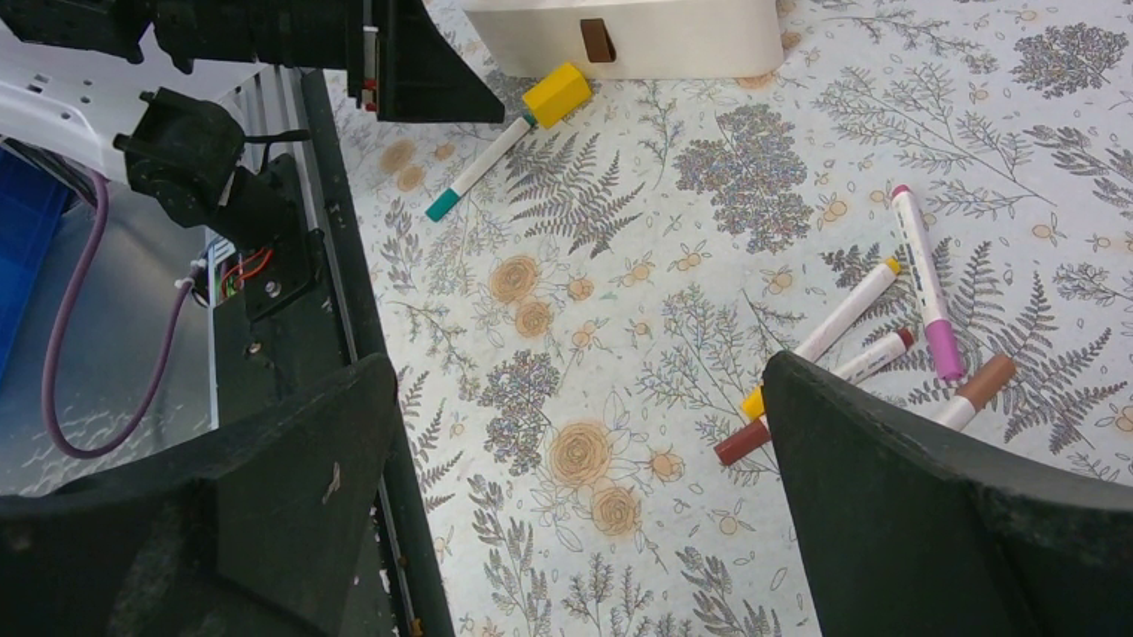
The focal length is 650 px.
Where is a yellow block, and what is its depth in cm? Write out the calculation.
Pixel: (560, 93)
Endpoints: (533, 113), (583, 76)
Apparent span = √((583 − 533)² + (113 − 76)²) = 62 px
Real span ≈ 5.2 cm
Depth = focal length × real span / apparent span = 650 × 5.2 / 62 = 54.5 cm
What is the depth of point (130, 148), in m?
0.47
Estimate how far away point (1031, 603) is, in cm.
6.1
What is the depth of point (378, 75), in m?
0.38
